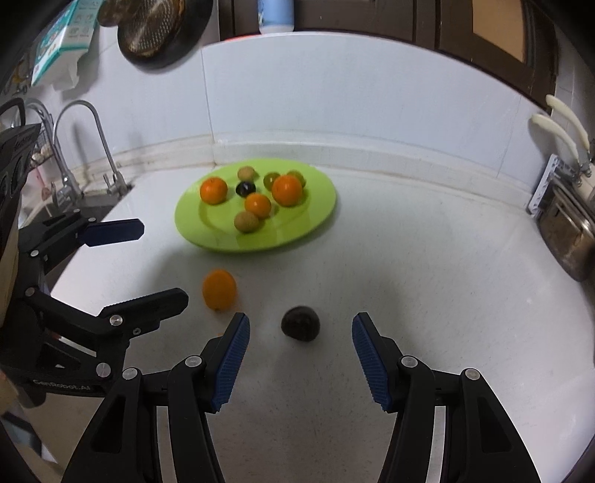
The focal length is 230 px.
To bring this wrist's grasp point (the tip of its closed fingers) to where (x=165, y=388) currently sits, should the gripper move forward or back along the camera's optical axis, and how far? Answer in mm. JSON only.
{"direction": "back", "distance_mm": 69}

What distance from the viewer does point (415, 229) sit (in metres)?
0.27

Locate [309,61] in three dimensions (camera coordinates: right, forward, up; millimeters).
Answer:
(13, 261, 299)

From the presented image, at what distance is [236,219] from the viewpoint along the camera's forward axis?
0.25 m

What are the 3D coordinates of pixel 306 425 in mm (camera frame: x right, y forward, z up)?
(4, 130, -121)

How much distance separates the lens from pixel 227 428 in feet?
0.41

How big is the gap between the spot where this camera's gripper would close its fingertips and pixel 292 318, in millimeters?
40

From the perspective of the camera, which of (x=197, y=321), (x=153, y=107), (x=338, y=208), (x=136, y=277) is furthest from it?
(x=153, y=107)

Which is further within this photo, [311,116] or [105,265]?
[311,116]

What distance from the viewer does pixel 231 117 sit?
0.35 metres

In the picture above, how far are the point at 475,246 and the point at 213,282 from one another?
327 mm

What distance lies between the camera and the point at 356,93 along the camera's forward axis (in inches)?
11.43

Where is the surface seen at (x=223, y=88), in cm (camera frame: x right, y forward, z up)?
(-13.5, 30.4, 28.8)

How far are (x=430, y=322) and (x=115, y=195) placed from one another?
61.4cm

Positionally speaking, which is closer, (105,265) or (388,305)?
(388,305)

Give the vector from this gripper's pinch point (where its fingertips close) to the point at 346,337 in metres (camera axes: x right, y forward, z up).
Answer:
(0.036, 0.049, -0.032)

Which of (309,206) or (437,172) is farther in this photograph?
(437,172)

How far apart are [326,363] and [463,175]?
0.41 m

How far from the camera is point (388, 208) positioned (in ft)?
0.99

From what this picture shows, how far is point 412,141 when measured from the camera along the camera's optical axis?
329mm

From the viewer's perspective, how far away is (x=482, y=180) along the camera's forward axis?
32.7 centimetres

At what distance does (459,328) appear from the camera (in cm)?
17.5

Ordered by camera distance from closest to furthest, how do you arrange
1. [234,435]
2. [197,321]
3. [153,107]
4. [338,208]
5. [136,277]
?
[234,435]
[197,321]
[136,277]
[338,208]
[153,107]

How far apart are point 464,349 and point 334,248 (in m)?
0.17

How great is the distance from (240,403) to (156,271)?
0.17 meters

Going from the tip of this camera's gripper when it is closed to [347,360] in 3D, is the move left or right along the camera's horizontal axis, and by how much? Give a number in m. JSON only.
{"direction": "right", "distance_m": 0.036}

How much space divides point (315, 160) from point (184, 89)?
0.951 feet
